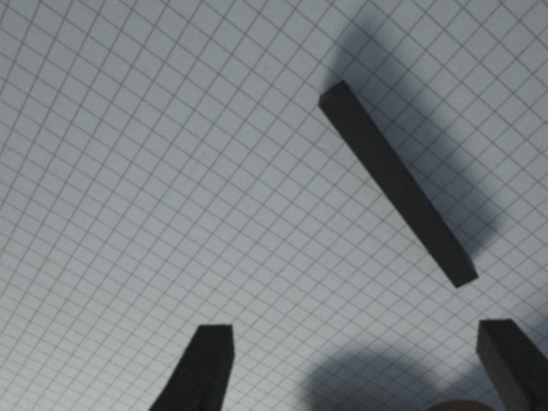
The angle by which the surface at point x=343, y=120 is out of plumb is 90°.
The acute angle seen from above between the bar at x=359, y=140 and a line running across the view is 51°.
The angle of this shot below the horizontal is 59°.
